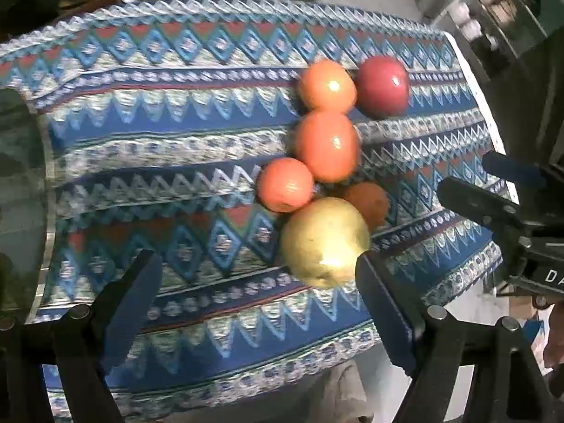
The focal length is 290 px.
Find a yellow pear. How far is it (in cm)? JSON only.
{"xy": [325, 236], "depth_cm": 18.9}
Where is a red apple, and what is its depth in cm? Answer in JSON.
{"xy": [381, 77], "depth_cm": 27.6}
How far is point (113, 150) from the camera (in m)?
0.215
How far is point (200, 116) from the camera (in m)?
0.260
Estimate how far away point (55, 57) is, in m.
0.233
